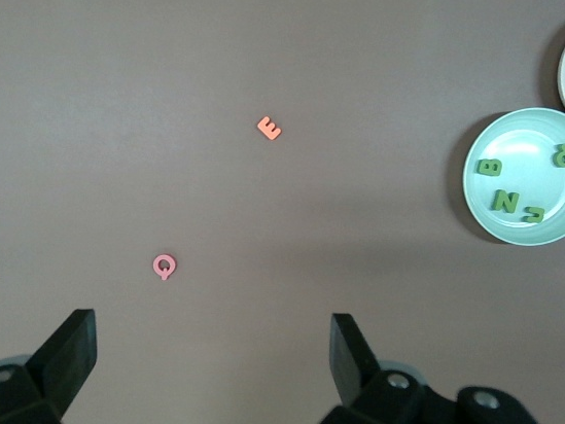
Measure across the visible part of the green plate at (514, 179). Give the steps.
Physical size: about 18.9 cm
Edges: (514, 112), (514, 243)
Size in pixels = 243 - 112 = 131 px
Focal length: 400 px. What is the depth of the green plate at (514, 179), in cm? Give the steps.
Distance = focal length * physical size / size in pixels = 400 * 18.9 / 131 = 57.7 cm
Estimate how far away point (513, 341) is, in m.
0.607
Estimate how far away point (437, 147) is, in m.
0.590
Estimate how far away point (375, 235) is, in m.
0.599
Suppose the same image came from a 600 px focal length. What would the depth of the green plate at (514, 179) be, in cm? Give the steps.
Distance = focal length * physical size / size in pixels = 600 * 18.9 / 131 = 86.6 cm
